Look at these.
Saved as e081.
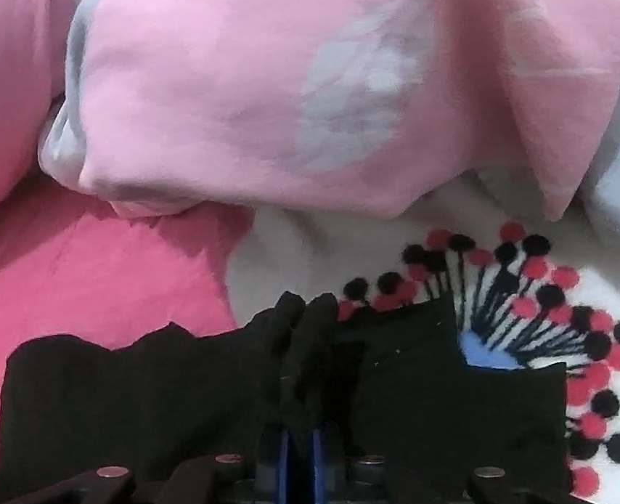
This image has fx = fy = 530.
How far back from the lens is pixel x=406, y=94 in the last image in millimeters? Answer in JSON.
{"answer_mm": 139}
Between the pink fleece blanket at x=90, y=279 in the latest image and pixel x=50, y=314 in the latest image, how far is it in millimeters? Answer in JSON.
{"answer_mm": 37}
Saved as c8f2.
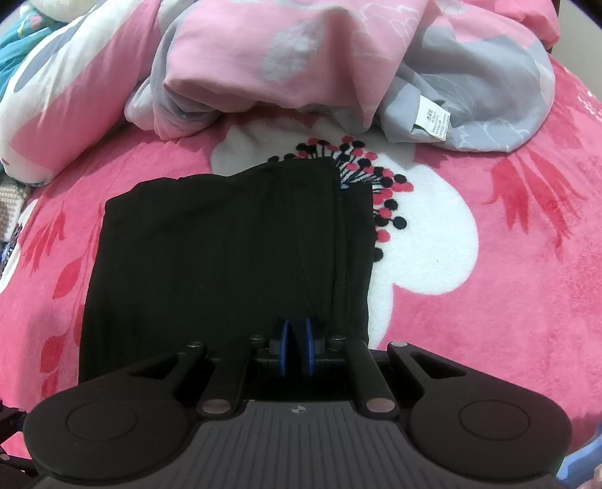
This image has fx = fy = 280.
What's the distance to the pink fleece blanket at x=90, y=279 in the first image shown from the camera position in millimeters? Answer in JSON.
{"answer_mm": 309}
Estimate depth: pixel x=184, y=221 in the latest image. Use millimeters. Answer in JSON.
{"answer_mm": 205}
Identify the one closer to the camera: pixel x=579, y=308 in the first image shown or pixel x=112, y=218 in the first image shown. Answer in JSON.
{"answer": "pixel x=579, y=308 in the first image shown"}
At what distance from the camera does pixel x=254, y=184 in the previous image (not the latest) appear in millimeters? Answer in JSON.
{"answer_mm": 150}
